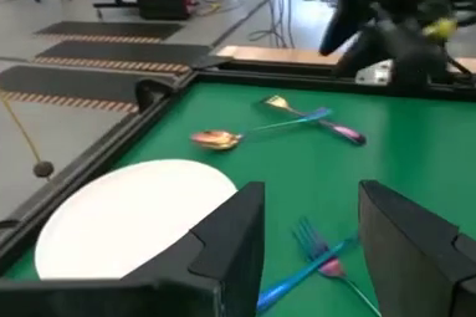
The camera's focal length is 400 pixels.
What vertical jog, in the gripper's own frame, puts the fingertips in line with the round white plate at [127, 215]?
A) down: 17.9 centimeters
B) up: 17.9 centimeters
A) down: 17.9 centimeters
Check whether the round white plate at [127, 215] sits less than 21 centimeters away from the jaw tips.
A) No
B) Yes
A) No
